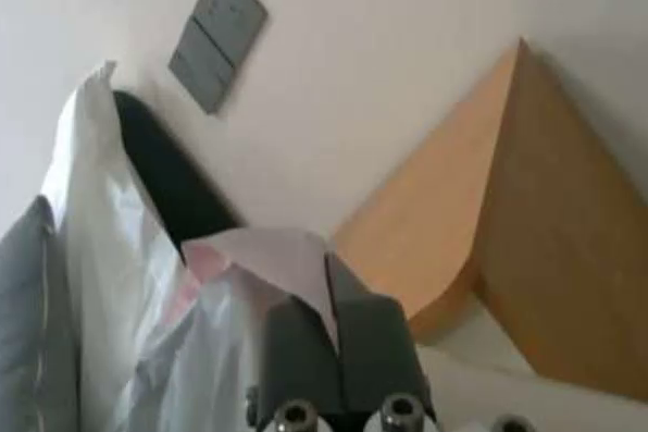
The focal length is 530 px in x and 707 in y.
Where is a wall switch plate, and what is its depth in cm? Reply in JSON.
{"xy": [217, 38], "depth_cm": 73.1}
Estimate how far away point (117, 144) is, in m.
0.817
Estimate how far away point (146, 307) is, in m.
0.755
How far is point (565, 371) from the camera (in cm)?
35.7
